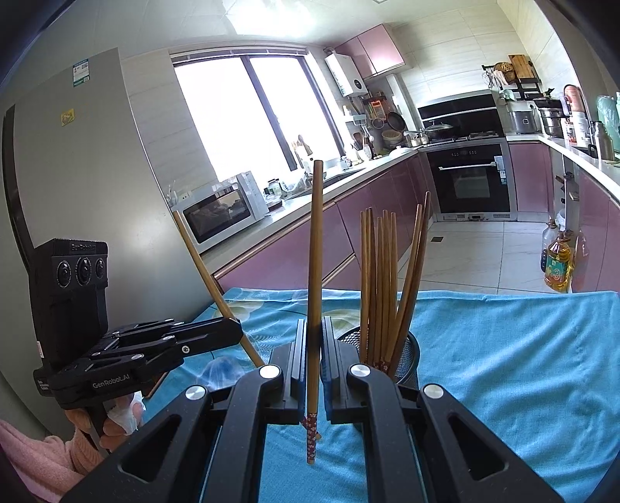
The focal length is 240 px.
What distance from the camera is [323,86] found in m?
1.782

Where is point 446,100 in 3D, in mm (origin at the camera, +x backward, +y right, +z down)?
(-1586, 1303, -1611)

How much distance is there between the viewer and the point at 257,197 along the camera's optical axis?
1055 mm

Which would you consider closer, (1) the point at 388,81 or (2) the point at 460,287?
(2) the point at 460,287

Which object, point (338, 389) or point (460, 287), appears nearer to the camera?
point (338, 389)

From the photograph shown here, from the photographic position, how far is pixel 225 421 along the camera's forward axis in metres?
0.051

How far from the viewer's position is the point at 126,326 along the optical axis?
154 millimetres

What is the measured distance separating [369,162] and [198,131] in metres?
1.382

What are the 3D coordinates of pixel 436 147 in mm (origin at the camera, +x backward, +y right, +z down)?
(-1667, 1092, -1047)

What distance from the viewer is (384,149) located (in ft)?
7.231

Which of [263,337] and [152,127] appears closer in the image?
[263,337]

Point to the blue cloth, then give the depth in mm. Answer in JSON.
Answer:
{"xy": [504, 348], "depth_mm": 193}

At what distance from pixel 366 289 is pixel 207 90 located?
176.4cm

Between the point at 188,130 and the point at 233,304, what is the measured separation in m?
1.165

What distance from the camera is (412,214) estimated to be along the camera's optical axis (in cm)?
176.7

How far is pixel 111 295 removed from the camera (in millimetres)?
453

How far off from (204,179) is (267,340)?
3.804 ft

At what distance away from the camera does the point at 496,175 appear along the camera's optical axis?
1.403 metres
